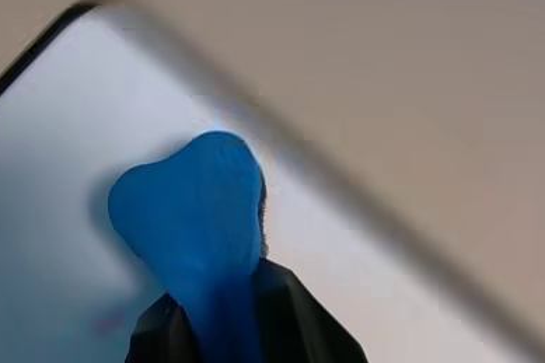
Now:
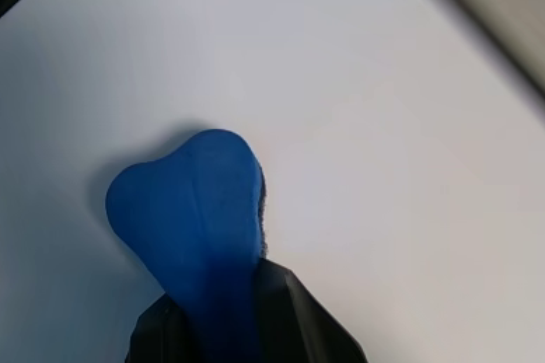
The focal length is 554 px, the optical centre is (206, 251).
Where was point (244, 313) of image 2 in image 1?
moved
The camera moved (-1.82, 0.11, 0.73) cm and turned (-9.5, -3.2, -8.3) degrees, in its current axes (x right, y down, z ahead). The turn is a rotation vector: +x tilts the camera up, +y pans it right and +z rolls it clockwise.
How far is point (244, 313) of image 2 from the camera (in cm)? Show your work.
Same point in image 1: it moved, so can't triangulate
Estimated depth ≈ 12.1 cm
